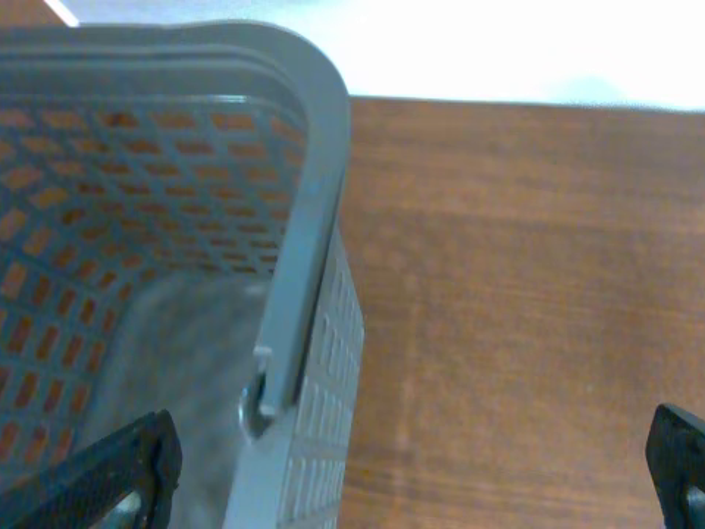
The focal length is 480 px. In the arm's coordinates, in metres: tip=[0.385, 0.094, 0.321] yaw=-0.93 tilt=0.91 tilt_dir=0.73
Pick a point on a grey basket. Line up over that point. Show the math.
Grey basket: at (146, 140)
Where the gripper would land: (460, 479)
Error right in the image: about -0.198 m
Error up in the image: about 0.198 m
Image right, in the arm's axes = (cos(yaw), sin(yaw)) = (cos(-0.93), sin(-0.93)) = (0.598, -0.802)
Image up, in the arm's axes = (-sin(yaw), cos(yaw)) = (0.802, 0.598)
Move = error right * image right + error up * image up = -0.198 * (0.598, -0.802) + 0.198 * (0.802, 0.598) = (0.040, 0.277) m
New position = tip + move = (0.385, 0.094) + (0.040, 0.277) = (0.425, 0.371) m
Length of the move = sqrt(0.040^2 + 0.277^2) = 0.280 m
Lined up already (within 0.02 m)? 0.280 >= 0.02, so no
